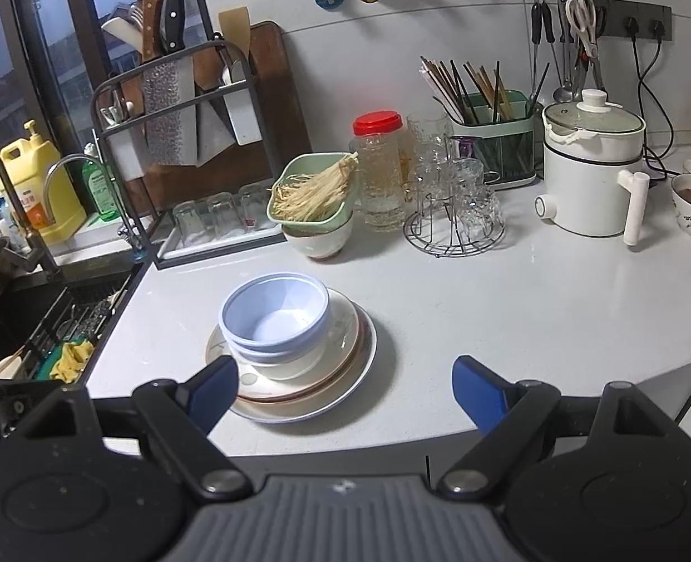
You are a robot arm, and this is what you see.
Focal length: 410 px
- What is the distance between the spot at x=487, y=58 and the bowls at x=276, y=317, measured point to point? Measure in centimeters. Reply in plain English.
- Straight-line distance, the spot at x=487, y=58 to the bowls at x=276, y=317: 64.3 centimeters.
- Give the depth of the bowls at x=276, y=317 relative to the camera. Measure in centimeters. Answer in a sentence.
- The range from the camera to the bowls at x=276, y=317 is 48.6 centimeters.
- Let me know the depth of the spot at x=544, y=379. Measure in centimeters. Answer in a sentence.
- Measured from the camera, the spot at x=544, y=379 is 40.6 centimeters away.
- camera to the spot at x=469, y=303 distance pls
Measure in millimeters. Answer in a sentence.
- In this image, the depth of the spot at x=469, y=303 is roughly 526 millimeters.
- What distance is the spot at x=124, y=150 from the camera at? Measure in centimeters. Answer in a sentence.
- Looking through the camera, the spot at x=124, y=150 is about 62.5 centimeters away.
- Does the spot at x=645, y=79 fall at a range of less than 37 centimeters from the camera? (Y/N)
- N
